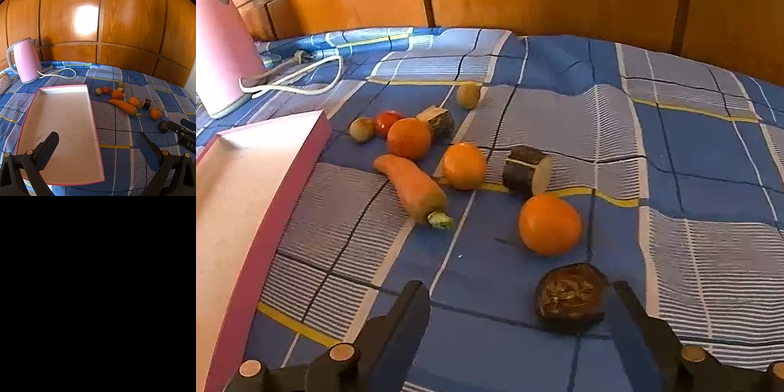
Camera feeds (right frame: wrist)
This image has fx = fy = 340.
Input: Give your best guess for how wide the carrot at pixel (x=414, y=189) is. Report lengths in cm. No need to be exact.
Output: 3
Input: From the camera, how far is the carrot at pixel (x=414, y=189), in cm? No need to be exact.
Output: 23
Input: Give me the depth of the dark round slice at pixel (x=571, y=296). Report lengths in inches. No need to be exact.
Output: 7
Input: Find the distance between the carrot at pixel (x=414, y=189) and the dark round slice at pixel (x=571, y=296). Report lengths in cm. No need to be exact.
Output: 13
